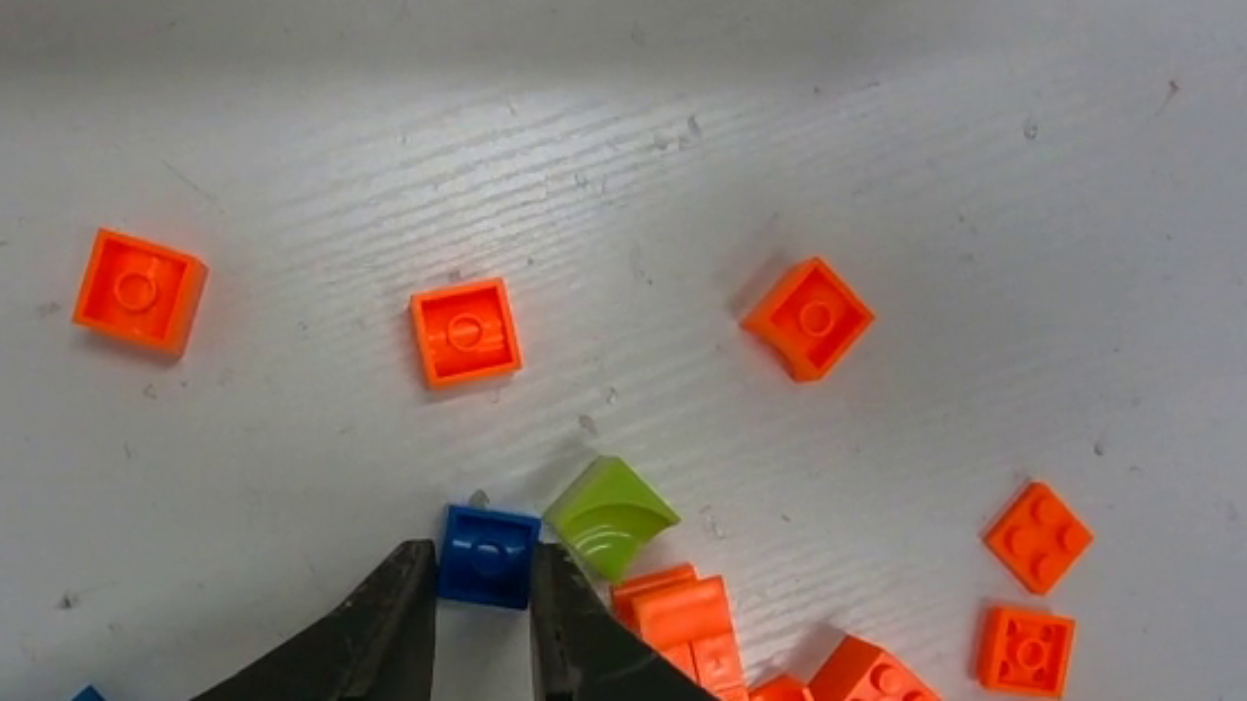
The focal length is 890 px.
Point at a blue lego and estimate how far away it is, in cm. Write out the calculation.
Position in the image: (488, 553)
Endpoints: (480, 605), (495, 511)
Apparent span = sqrt((495 - 480)^2 + (605 - 511)^2) = 95 px
Physical span: about 1.6 cm
Distance = focal length * physical span / apparent span = 890 * 1.6 / 95 = 15.0 cm
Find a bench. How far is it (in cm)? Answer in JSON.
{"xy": [481, 118], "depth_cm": 15.4}
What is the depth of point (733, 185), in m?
0.161
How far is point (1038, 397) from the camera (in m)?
0.171
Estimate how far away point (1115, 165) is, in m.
0.172
